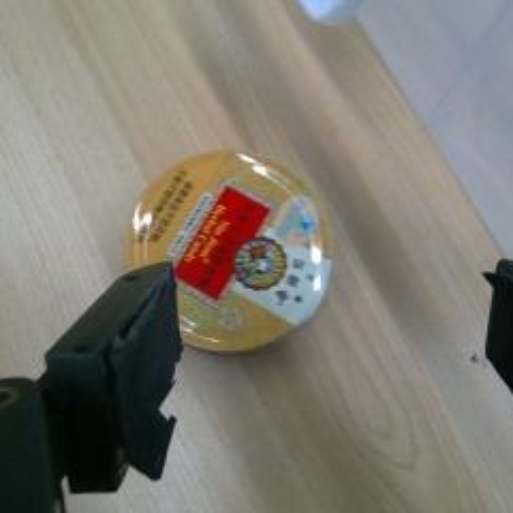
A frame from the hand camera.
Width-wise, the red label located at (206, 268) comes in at 0.014 m.
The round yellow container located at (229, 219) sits 0.158 m from the camera.
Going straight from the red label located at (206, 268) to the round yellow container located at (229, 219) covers 0.018 m.
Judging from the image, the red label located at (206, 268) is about 0.035 m long.
